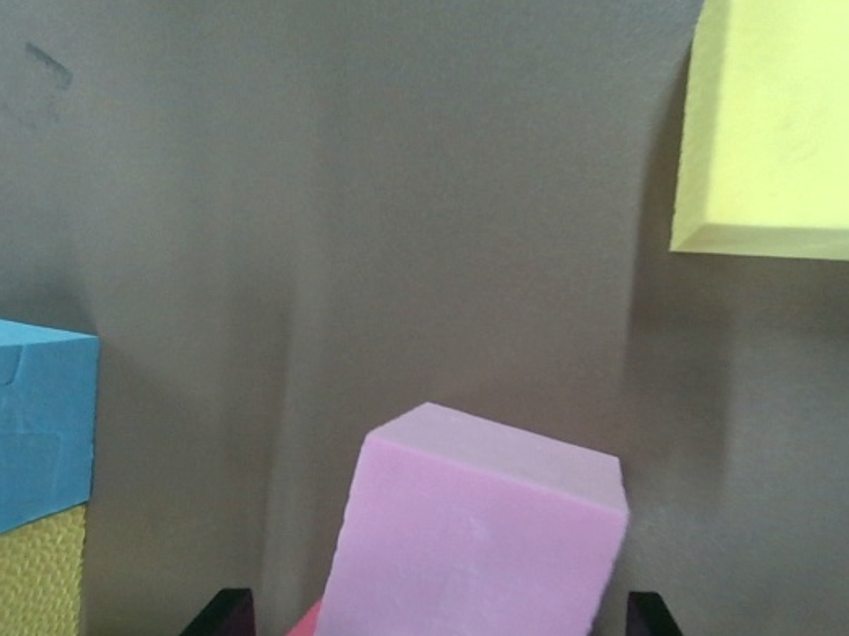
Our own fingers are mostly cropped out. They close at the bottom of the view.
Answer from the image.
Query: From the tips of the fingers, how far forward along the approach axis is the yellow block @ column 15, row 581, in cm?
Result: Around 3.7 cm to go.
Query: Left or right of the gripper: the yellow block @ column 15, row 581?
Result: For the yellow block @ column 15, row 581, it's left.
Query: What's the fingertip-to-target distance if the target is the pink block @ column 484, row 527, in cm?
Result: 4.4 cm in a straight line.
